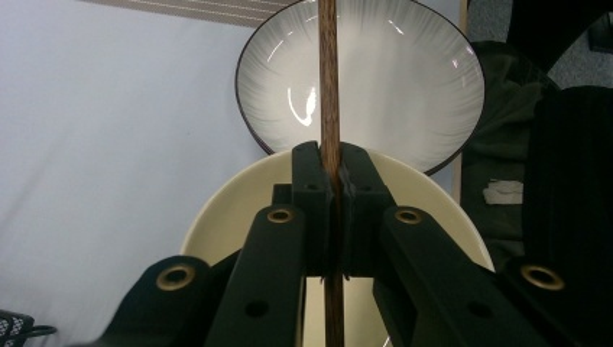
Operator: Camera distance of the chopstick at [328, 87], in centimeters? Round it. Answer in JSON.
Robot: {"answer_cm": 10}
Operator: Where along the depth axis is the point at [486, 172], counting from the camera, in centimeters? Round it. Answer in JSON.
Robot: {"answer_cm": 32}
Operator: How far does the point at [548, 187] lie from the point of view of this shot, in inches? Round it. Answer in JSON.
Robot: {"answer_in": 11}
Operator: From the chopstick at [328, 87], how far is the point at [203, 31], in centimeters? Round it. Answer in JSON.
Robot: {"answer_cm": 26}
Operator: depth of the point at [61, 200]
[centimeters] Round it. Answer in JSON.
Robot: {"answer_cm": 24}
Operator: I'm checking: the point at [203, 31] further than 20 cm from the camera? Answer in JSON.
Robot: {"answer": true}
